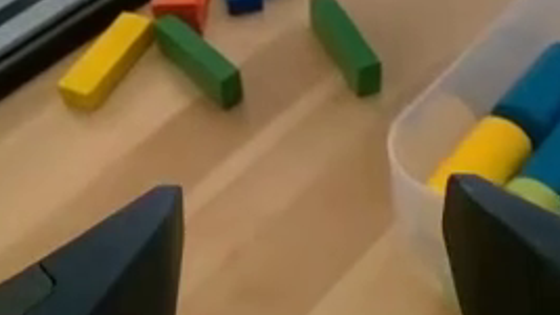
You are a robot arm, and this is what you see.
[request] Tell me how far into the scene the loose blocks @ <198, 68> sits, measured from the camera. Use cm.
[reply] 40.9
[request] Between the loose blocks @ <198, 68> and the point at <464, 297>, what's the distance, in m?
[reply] 0.325
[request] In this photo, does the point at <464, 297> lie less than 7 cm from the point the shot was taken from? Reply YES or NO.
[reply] NO
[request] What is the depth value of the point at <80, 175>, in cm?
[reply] 38.4
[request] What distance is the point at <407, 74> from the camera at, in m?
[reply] 0.419
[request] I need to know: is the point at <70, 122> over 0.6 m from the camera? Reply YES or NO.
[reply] NO
